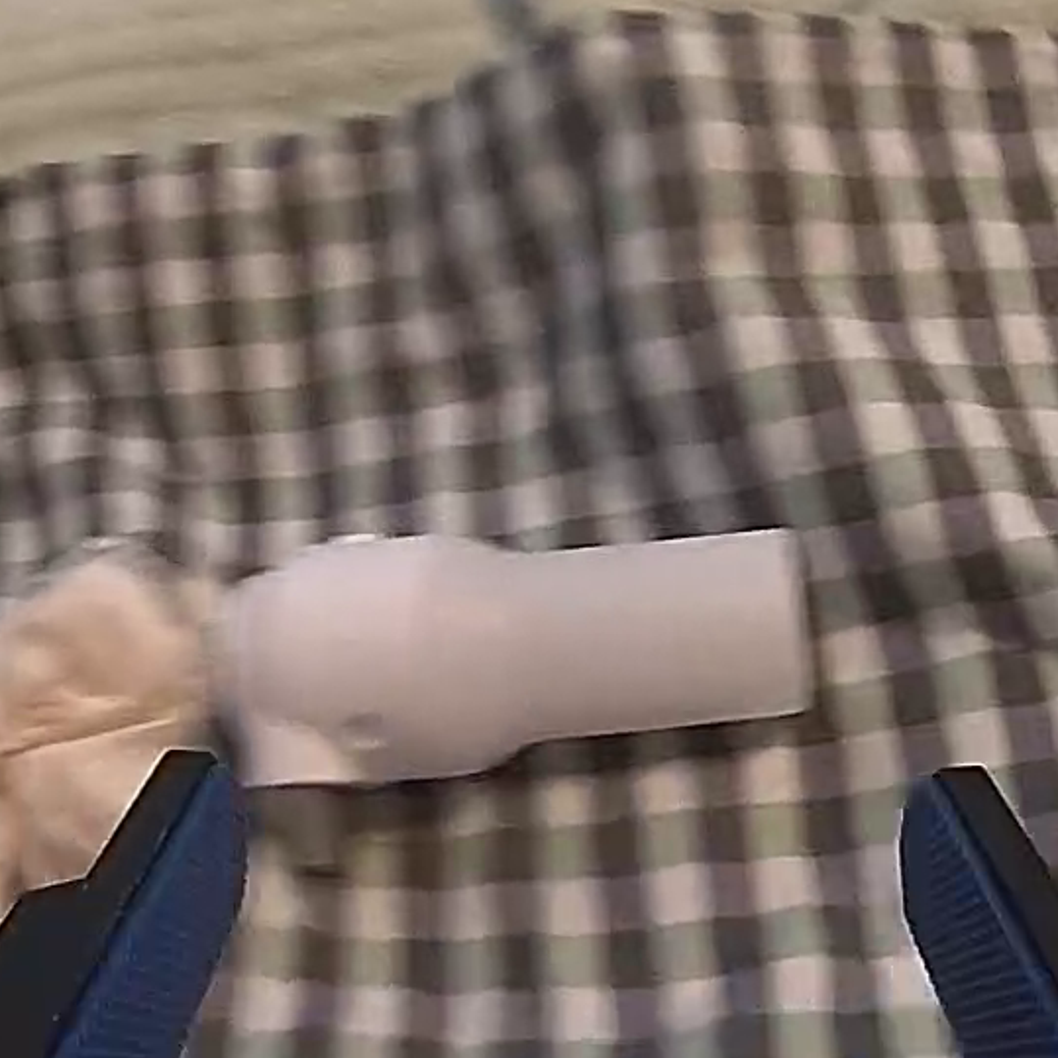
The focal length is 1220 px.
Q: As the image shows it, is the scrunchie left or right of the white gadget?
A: left
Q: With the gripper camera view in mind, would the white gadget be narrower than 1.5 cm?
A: no
